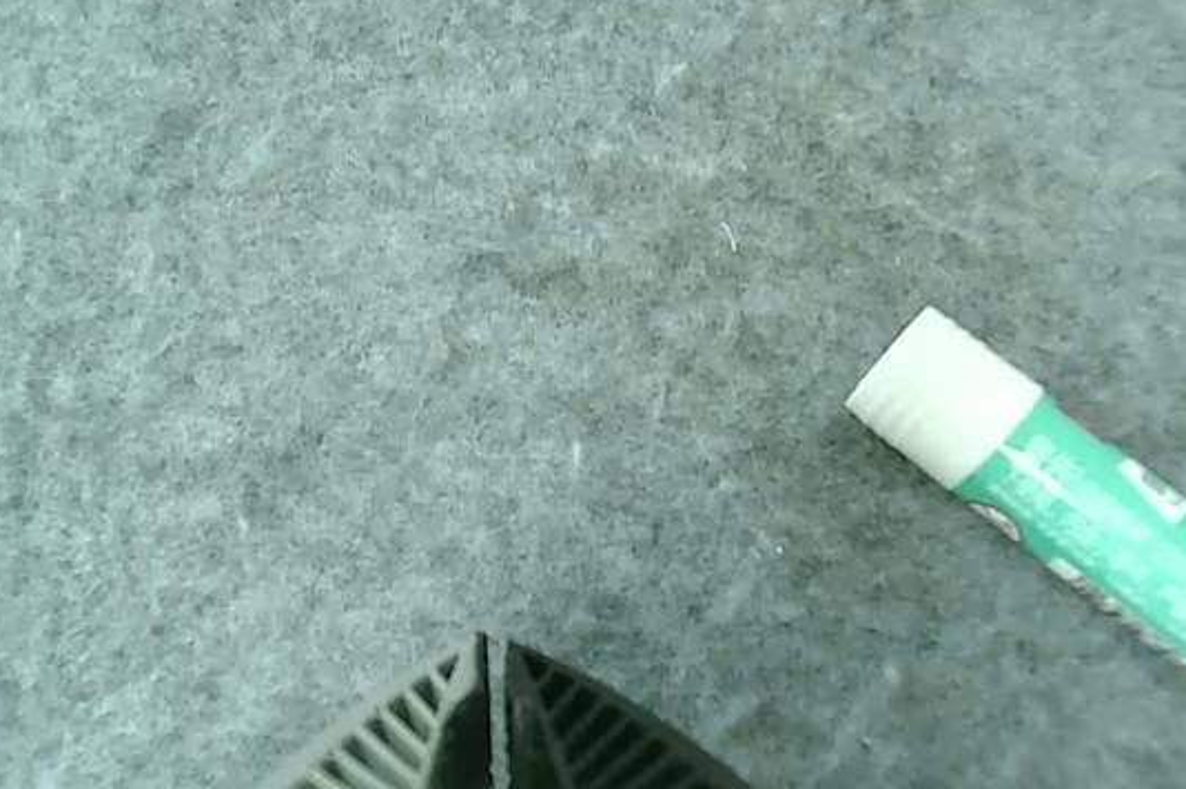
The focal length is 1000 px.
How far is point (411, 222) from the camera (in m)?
0.173
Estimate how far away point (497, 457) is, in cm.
16.2
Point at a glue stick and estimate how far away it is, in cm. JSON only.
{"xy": [1085, 535], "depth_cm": 14.0}
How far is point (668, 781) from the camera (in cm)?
10.3
